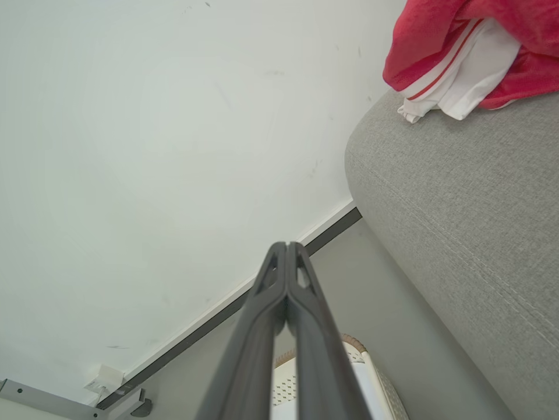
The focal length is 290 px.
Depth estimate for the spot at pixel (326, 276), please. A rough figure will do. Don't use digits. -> Seventy-four centimetres.
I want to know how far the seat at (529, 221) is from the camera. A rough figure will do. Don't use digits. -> Seventeen centimetres.
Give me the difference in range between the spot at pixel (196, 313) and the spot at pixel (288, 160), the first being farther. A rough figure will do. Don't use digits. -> Nineteen centimetres.
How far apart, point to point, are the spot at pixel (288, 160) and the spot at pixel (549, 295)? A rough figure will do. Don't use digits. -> Fifty-eight centimetres.
